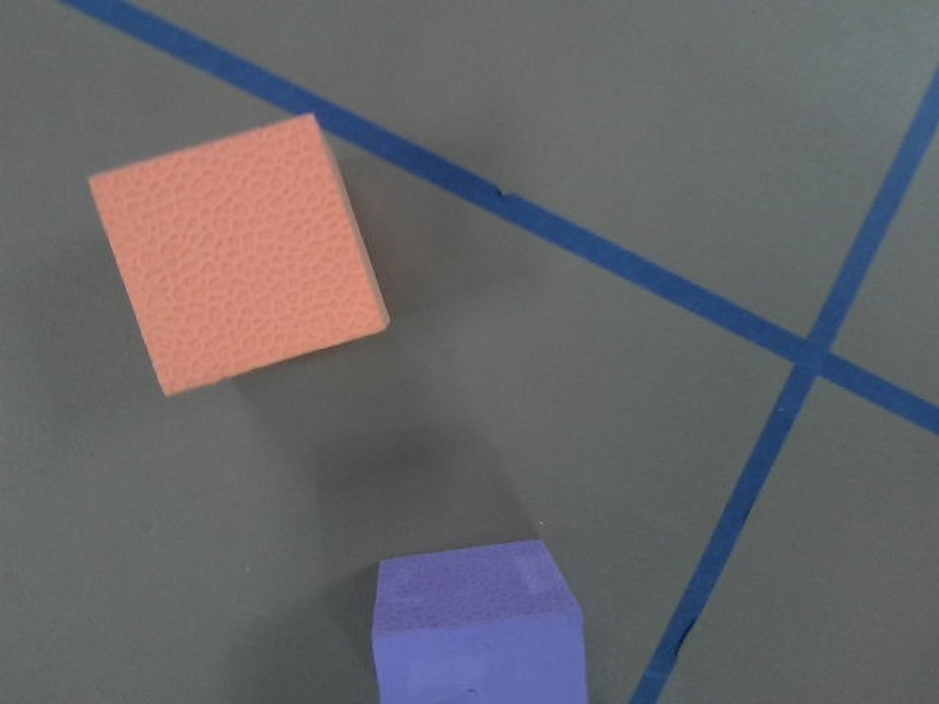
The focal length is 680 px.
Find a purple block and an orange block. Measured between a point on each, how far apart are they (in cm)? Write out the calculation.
Purple block: at (477, 624), depth ≈ 18.4 cm
Orange block: at (242, 257), depth ≈ 17.3 cm
Offset in the image plane ≈ 11.4 cm
Depth offset = 18.4 - 17.3 = 1.1 cm
Straight-line distance = sqrt(offset in the image plane^2 + depth offset^2) = sqrt(11.4^2 + 1.1^2) = 11.5 cm
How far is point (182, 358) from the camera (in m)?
0.17
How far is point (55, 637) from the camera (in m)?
0.24
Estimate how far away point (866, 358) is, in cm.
25.5
